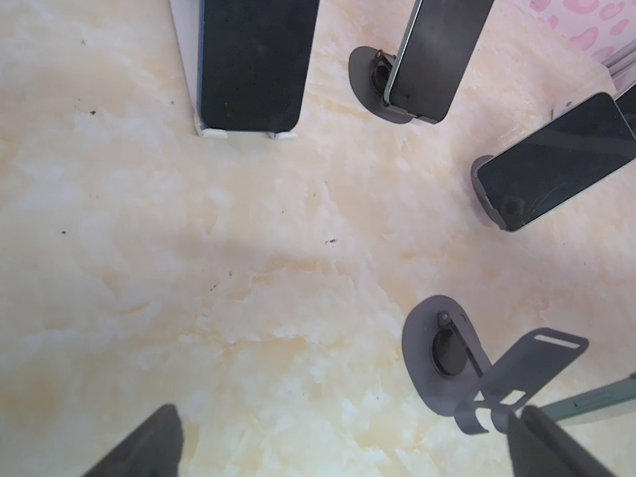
### quick check: the spot at column 323, row 33 or the spot at column 136, row 26 closer to cam?
spot at column 136, row 26

### Checking: how far is the spot at column 2, row 109 from my camera right now (mm)? A rough figure will do.
205

### Estimate the distance between the camera and the spot at column 598, row 431. (in mm) A rough figure will do.
334

### What depth would a depth sensor at the camera report for the spot at column 236, row 157 (mm)? A rough figure will do.
257

